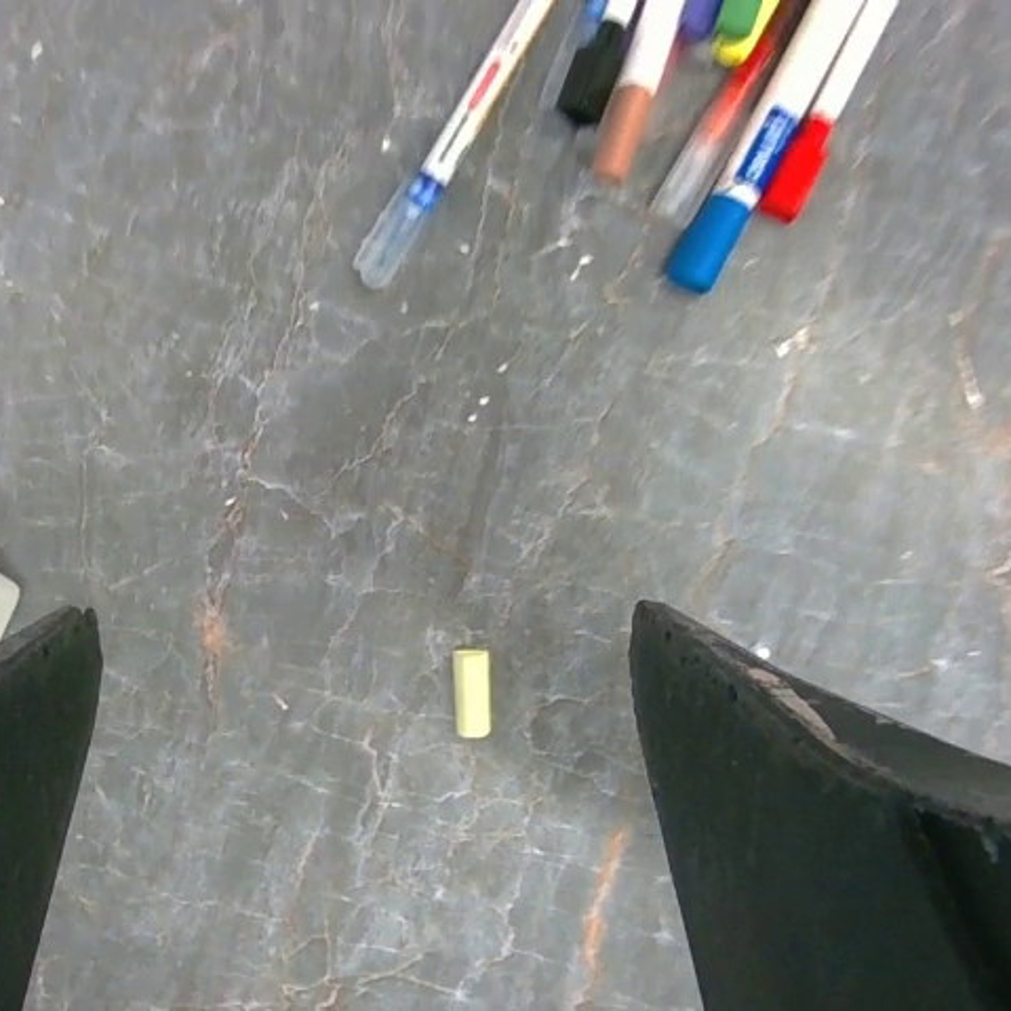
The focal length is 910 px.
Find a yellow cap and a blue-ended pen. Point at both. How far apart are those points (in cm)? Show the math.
Yellow cap: pixel (472, 658), depth ≈ 32.9 cm
Blue-ended pen: pixel (708, 241), depth ≈ 30.4 cm
Gap in the image plane ≈ 16.3 cm
Depth gap = 32.9 - 30.4 = 2.5 cm
Total distance = √(gap in the image plane² + depth gap²) = √(16.3² + 2.5²) = 16.5 cm
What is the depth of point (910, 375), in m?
0.31
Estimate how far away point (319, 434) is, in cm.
34.0
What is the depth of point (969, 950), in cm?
6.4
